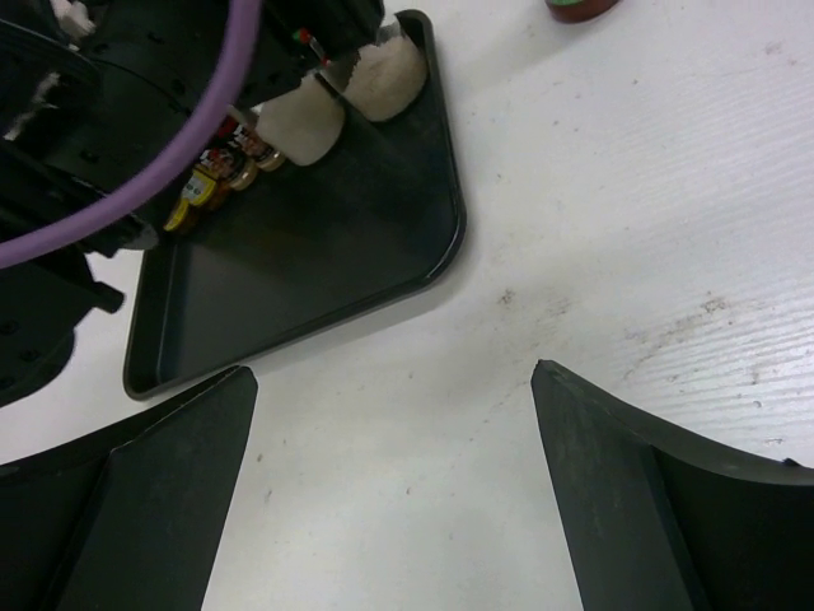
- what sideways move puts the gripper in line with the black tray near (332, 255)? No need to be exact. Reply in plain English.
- Laterally, the black tray near (332, 255) lies away from the gripper tips by 0.05 m left.
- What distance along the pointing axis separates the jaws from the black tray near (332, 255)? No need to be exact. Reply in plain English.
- Along the gripper's pointing direction, the black tray near (332, 255) lies ahead of the fingertips by 0.18 m.
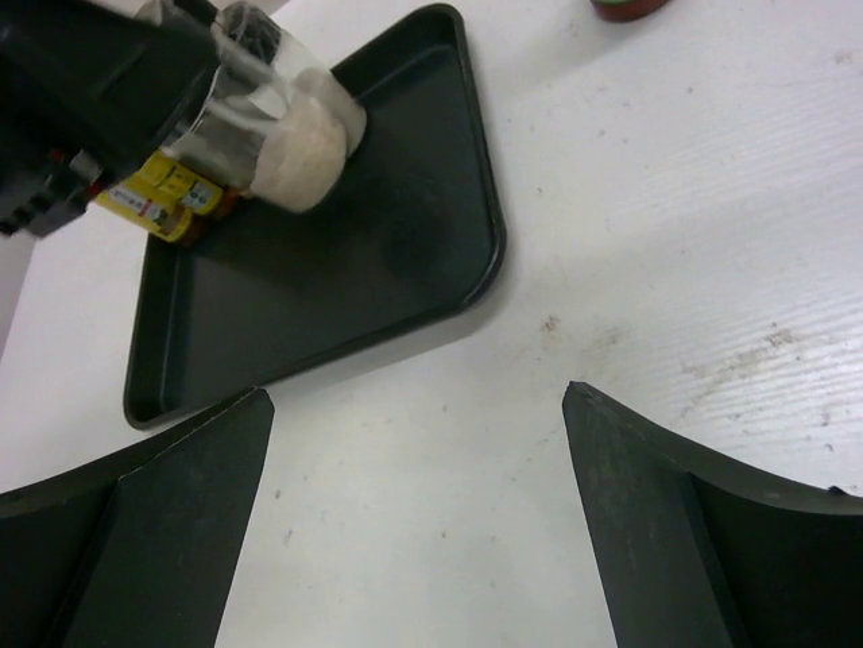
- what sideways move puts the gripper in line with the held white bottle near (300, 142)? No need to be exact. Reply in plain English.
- Laterally, the held white bottle near (300, 142) lies away from the gripper tips by 0.07 m left.
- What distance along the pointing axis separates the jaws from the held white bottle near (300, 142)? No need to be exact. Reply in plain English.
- Along the gripper's pointing direction, the held white bottle near (300, 142) lies ahead of the fingertips by 0.18 m.
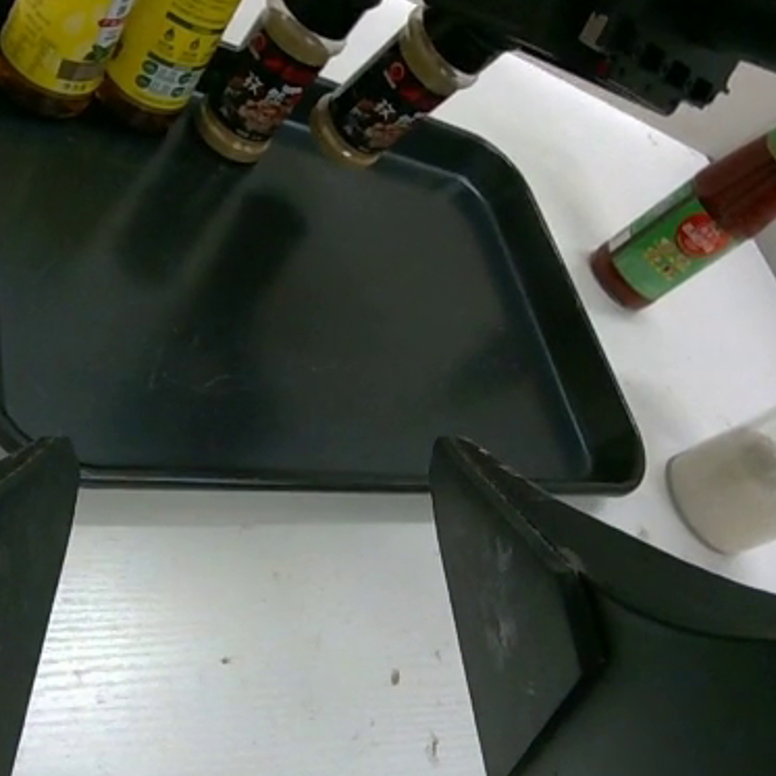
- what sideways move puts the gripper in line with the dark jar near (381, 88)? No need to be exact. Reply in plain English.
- Laterally, the dark jar near (381, 88) lies away from the gripper tips by 0.05 m right.
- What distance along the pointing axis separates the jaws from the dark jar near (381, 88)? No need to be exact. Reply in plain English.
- Along the gripper's pointing direction, the dark jar near (381, 88) lies ahead of the fingertips by 0.24 m.
